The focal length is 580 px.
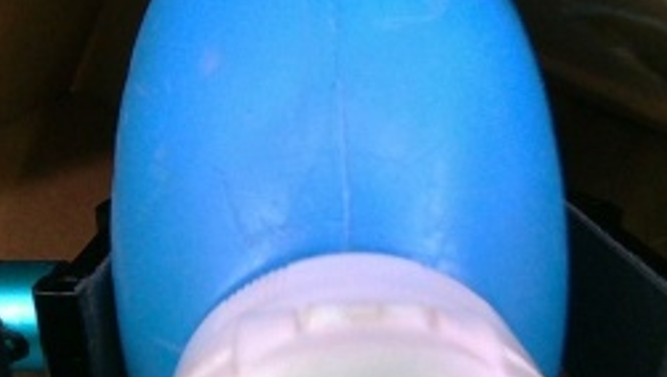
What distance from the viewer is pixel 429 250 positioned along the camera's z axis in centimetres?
6.7

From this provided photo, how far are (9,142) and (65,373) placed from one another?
3.88 inches

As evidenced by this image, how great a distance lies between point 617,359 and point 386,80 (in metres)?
0.055

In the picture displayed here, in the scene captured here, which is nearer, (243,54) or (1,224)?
(243,54)

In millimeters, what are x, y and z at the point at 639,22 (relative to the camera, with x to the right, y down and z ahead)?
(38, -21, 74)

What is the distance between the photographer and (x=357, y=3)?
7.1cm

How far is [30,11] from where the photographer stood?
14.0 cm

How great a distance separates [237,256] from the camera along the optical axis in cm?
6.6

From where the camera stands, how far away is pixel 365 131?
6.7 cm

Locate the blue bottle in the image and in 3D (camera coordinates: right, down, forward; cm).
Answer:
(336, 118), at (0.0, -0.8, 6.8)

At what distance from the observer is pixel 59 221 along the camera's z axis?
0.124 metres

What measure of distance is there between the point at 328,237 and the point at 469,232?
0.017 m

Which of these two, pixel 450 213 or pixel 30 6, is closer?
pixel 450 213

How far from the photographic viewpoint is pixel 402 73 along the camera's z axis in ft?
0.227

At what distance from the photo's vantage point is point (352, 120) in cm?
6.8

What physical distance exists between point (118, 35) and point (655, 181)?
176 millimetres

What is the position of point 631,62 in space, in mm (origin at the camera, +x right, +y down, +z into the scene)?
(47, -20, 95)
